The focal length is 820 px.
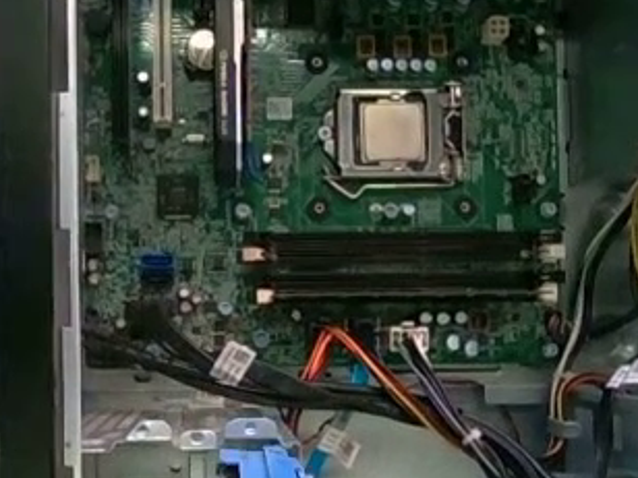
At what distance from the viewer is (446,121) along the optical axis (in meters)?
0.433

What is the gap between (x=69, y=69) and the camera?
26.5 centimetres

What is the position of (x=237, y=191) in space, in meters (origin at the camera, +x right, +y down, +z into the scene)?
(-0.042, -0.024, 0.417)

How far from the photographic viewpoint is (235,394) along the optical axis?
347 millimetres

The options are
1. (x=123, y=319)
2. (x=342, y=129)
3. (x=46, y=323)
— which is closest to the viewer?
(x=46, y=323)

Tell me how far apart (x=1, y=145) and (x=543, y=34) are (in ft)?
0.978

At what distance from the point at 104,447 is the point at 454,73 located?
27.3 centimetres

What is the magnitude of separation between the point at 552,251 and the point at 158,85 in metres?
0.210

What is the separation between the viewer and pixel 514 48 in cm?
44.6

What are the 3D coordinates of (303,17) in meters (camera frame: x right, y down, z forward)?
(-0.009, -0.112, 0.433)

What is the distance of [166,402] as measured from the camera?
41.0 centimetres

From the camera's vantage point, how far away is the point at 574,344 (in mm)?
424

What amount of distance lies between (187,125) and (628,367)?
9.32 inches

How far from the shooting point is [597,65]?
426mm

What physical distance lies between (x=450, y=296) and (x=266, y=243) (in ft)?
0.316

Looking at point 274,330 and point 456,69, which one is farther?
point 456,69

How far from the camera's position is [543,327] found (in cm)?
43.1

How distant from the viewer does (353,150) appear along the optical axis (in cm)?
42.4

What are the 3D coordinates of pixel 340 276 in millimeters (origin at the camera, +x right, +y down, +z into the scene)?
(10, 19, 411)

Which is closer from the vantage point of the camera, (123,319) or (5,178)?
(5,178)

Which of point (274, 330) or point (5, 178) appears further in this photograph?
point (274, 330)

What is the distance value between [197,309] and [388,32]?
172mm

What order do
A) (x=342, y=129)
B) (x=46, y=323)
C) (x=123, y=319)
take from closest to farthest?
(x=46, y=323) < (x=123, y=319) < (x=342, y=129)
